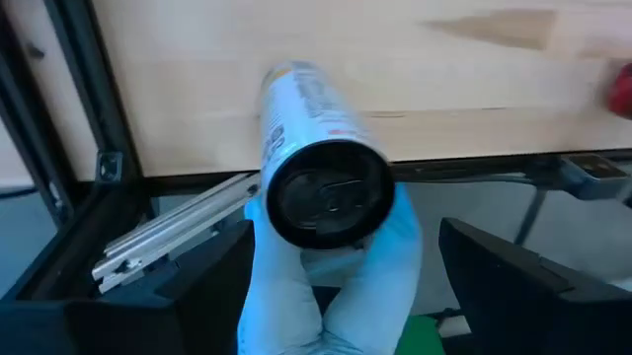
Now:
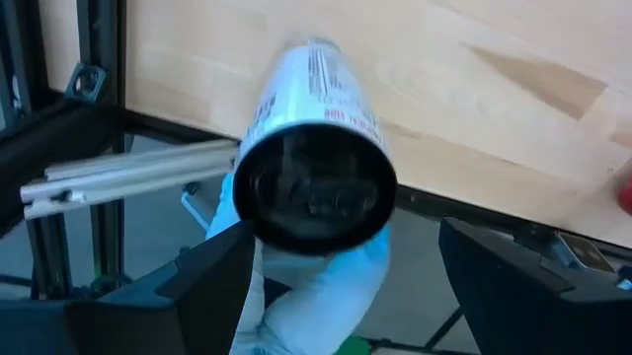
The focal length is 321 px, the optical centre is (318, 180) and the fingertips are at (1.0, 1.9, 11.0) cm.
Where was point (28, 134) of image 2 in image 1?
[82, 225]
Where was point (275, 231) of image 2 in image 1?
[307, 236]
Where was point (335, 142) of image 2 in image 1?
[338, 152]
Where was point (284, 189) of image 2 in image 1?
[306, 200]
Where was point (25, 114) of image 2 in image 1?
[68, 210]
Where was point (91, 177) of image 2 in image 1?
[139, 244]
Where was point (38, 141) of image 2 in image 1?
[90, 228]
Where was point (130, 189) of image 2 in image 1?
[173, 244]
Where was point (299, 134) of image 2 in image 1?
[310, 154]
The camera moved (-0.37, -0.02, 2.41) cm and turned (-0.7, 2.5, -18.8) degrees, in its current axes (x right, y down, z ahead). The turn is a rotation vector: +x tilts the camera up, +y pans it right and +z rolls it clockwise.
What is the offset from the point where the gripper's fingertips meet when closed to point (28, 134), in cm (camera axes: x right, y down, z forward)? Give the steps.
Same point in image 1: (82, 225)
Lens distortion: small
With the camera's turn undone = (82, 225) rotated by (0.7, -2.5, 18.8) degrees = (59, 139)
Parallax in x = 59 - 28 = 31 px
Pixels from centre = 59 - 318 = -259 px
Depth = (focal length · move right - pixels from centre · move ahead) / parallax = (321 · (-0.37) - (-259) · 2.41) / 31 = (-118.77 - (-624.19)) / 31 = 505.42 / 31 = 16.3 cm
Right of the camera ≈ -15.0 cm
Down from the camera ≈ -2.4 cm
Offset = (right, down, depth) - fingertips = (-15.0, -2.4, 16.3) - (1.0, 1.9, 11.0) = (-16.0, -4.3, 5.3) cm
Between the fingers? no
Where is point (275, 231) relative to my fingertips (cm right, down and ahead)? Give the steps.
Same point in image 1: (307, 236)
Lens distortion: small
With the camera's turn undone = (307, 236) rotated by (0.7, -2.5, 18.8) degrees = (276, 223)
Parallax in y = 223 - 231 = -8 px, too small to triangulate
Depth ≈ 11.7 cm
Right of the camera = (x - centre x) · depth / focal length = (275 - 318) · 11.7 / 321 = -1.6 cm
Down from the camera = (y - centre y) · depth / focal length = (231 - 180) · 11.7 / 321 = 1.9 cm
Offset = (right, down, depth) - fingertips = (-1.6, 1.9, 11.7) - (1.0, 1.9, 11.0) = (-2.6, 0.0, 0.7) cm
Between the fingers? maybe
